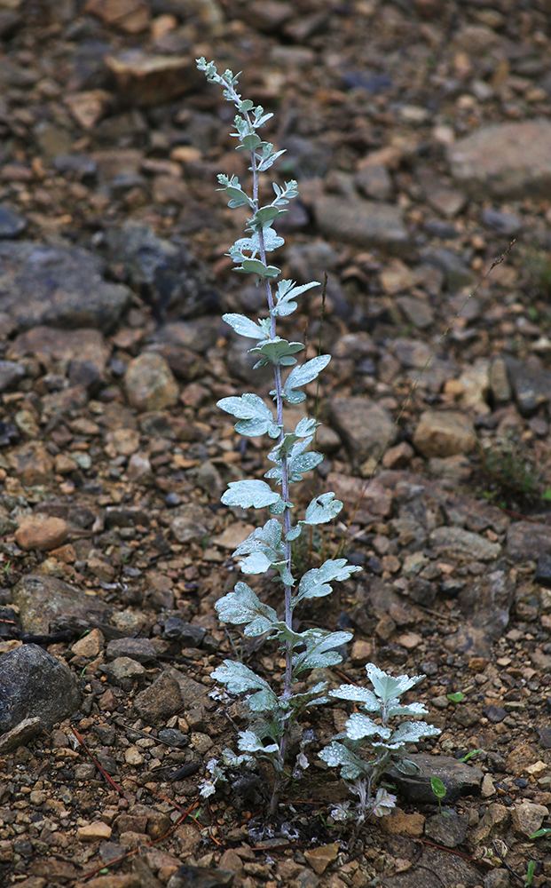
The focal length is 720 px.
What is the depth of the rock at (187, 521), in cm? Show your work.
Endpoints: (189, 503), (189, 543)
Actual span ≈ 16.9 cm
Span in pixels = 543 − 503 = 40 px
Depth = focal length × actual span / span in pixels = 720 × 16.9 / 40 = 304.2 cm
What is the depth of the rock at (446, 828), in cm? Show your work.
Endpoints: (424, 828), (467, 828)
Actual span ≈ 12.3 cm
Span in pixels = 467 − 424 = 43 px
Depth = focal length × actual span / span in pixels = 720 × 12.3 / 43 = 206.0 cm
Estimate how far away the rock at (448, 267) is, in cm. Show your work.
Endpoints: (428, 247), (463, 286)
Actual span ≈ 33.3 cm
Span in pixels = √((463 − 428)² + (286 − 247)²) = 52 px
Depth = focal length × actual span / span in pixels = 720 × 33.3 / 52 = 461.1 cm
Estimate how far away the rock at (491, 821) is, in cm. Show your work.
Endpoints: (498, 803), (474, 844)
Actual span ≈ 13.8 cm
Span in pixels = √((498 − 474)² + (844 − 803)²) = 48 px
Depth = focal length × actual span / span in pixels = 720 × 13.8 / 48 = 207.0 cm
